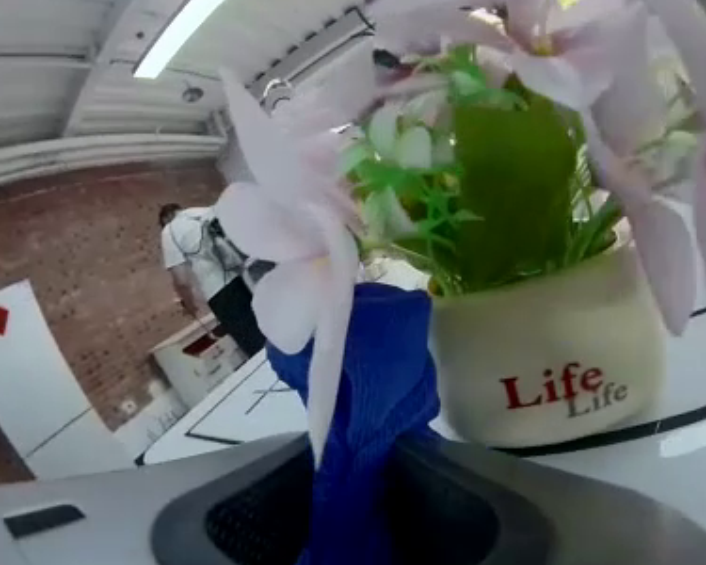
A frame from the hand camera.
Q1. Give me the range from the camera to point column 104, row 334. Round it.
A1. 183 cm or so.

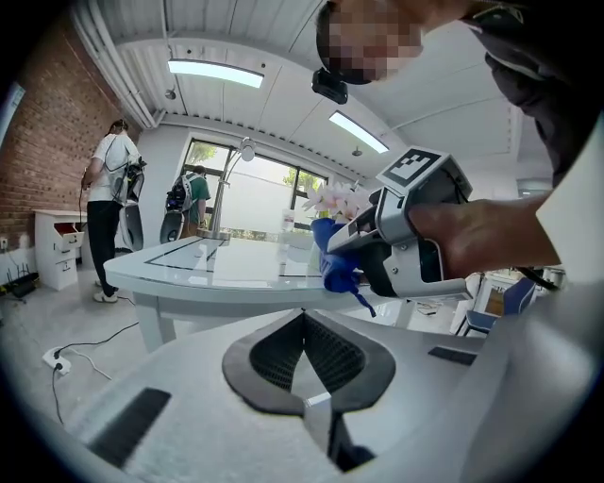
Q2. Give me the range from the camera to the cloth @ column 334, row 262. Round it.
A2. 19 cm or so.

